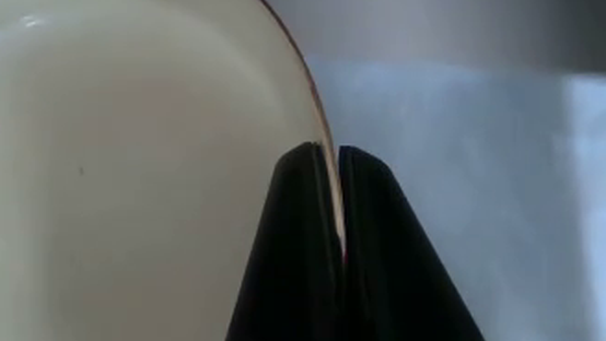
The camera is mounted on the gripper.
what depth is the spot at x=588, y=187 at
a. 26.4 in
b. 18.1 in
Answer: a. 26.4 in
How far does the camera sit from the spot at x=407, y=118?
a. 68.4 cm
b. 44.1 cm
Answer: a. 68.4 cm
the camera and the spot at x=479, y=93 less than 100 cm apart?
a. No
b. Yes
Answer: b. Yes
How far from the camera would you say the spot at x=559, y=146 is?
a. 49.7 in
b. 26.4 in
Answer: b. 26.4 in
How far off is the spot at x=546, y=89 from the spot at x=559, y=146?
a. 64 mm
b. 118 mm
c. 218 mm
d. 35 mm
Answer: a. 64 mm
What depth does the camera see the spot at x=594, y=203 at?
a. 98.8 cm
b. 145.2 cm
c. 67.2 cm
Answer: c. 67.2 cm
